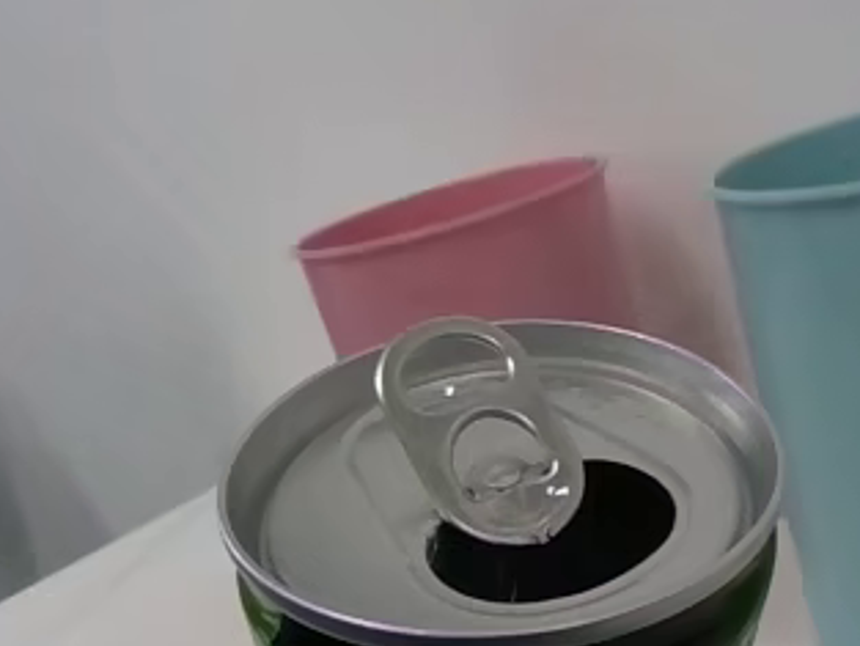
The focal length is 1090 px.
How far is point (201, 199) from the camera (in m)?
0.883
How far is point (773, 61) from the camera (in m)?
0.496
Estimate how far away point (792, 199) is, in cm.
33.3
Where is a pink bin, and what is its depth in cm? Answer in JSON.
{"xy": [553, 235], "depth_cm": 49.3}
